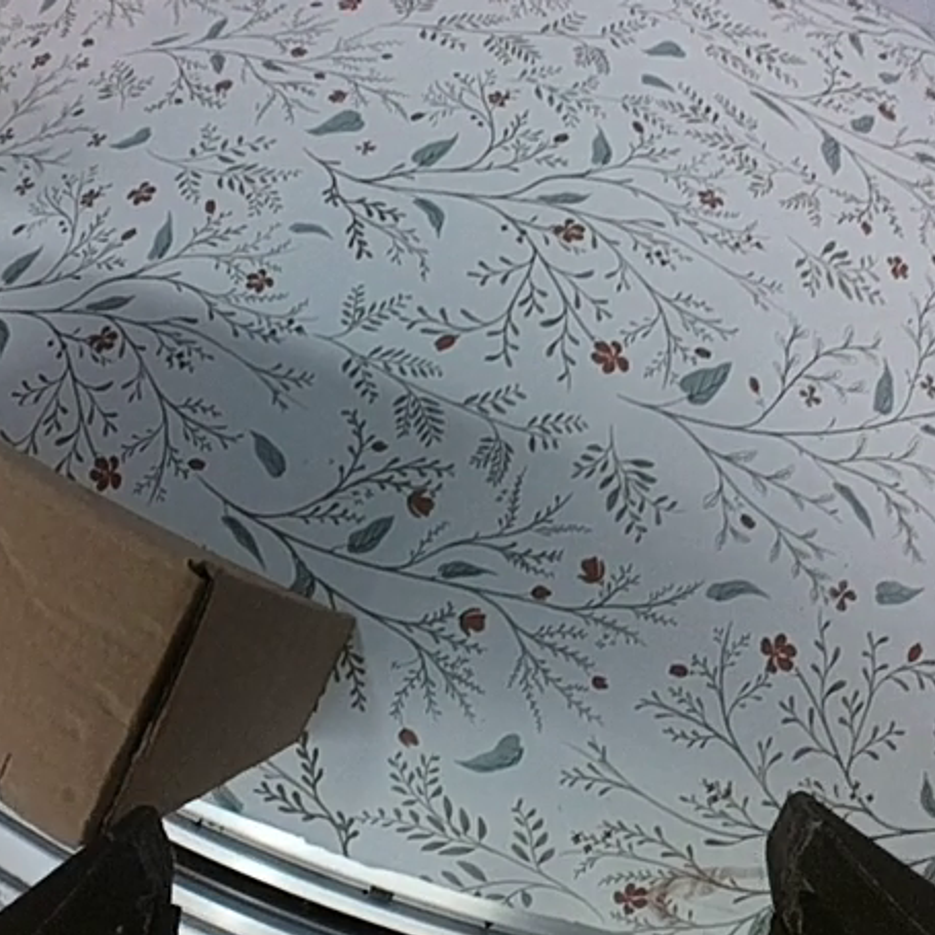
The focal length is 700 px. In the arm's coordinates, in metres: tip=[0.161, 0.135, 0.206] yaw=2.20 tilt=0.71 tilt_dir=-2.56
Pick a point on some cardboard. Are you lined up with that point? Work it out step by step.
Cardboard: pixel (99, 668)
Spot straight below the gripper: (452, 740)
Gap right in the image ≈ -0.065 m
Gap up in the image ≈ 0.026 m
Image right, in the arm's axes = (cos(yaw), sin(yaw)) = (cos(2.20), sin(2.20)) = (-0.589, 0.808)
Image up, in the arm's axes = (-sin(yaw), cos(yaw)) = (-0.808, -0.589)
Move = gap right × image right + gap up × image up = -0.065 × (-0.589, 0.808) + 0.026 × (-0.808, -0.589) = (0.017, -0.068) m
Goal = tip + move = (0.161, 0.135) + (0.017, -0.068) = (0.178, 0.067) m
Length of the move = √(0.017² + (-0.068)²) = 0.070 m
Lined up (within 0.02 m)? 0.070 ≥ 0.02, so no
